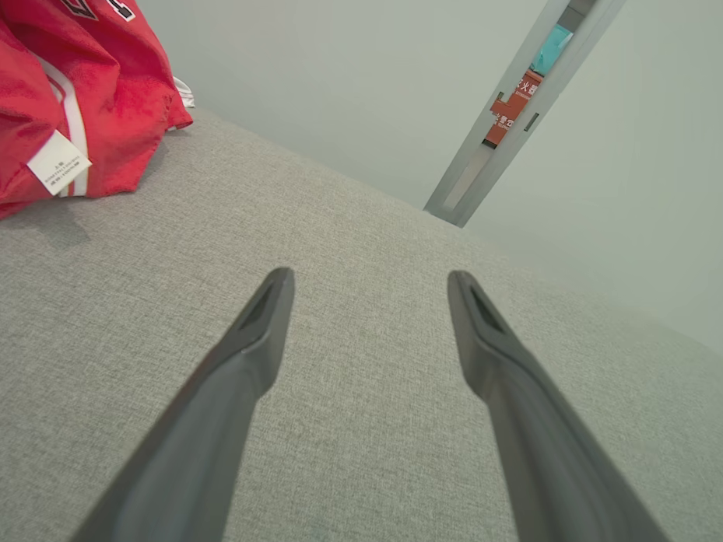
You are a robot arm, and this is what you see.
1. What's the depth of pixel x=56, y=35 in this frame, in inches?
About 9.3 in
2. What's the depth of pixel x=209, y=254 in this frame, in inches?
About 10.1 in
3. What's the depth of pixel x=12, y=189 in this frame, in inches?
About 7.7 in
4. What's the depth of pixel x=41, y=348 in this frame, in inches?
About 6.9 in
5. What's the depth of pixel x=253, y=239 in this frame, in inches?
About 11.2 in
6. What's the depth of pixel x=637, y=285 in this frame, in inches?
About 33.8 in
